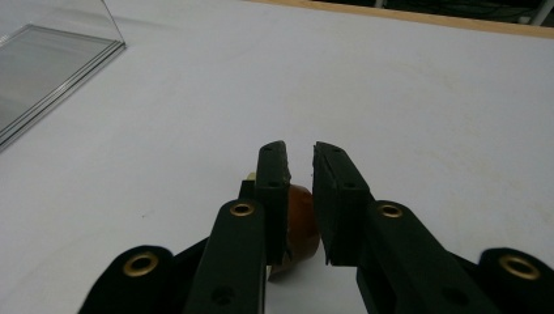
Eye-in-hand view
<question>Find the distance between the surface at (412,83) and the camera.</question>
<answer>Its depth is about 0.246 metres.</answer>
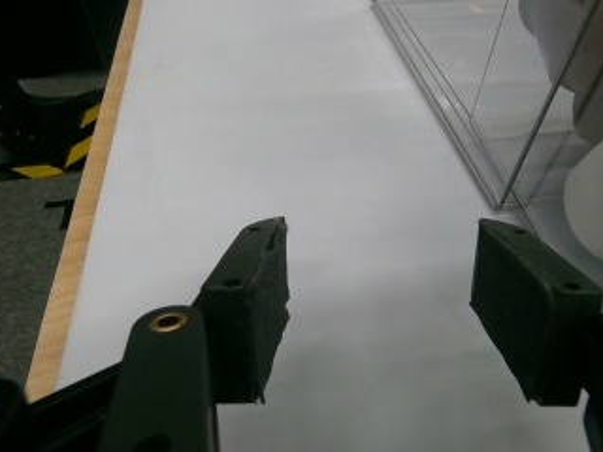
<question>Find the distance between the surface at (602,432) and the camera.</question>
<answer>Its depth is about 0.067 metres.</answer>
